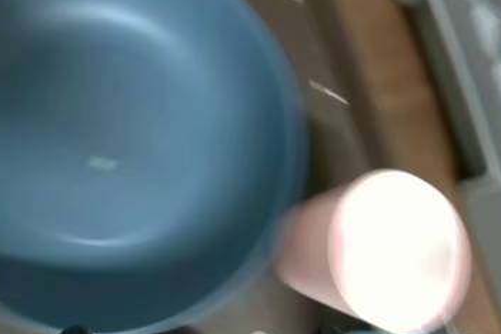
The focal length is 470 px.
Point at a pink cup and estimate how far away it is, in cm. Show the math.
Position in the image: (374, 257)
Endpoints: (352, 315), (414, 176)
Apparent size = sqrt((414 - 352)**2 + (315 - 176)**2) = 152 px
True size ~ 7.7 cm
Depth = focal length * true size / apparent size = 470 * 7.7 / 152 = 23.8 cm
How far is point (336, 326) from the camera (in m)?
0.304
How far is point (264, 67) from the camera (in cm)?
26.5
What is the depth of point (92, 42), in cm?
27.1
